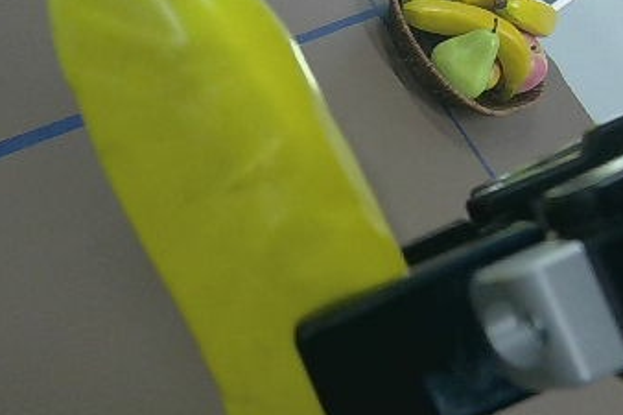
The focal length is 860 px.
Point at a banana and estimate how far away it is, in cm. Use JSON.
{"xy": [227, 159], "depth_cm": 14.6}
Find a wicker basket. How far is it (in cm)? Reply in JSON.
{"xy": [411, 43], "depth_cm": 98.3}
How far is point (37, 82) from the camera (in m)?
0.620
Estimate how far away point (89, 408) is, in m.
0.524
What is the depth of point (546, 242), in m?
0.116
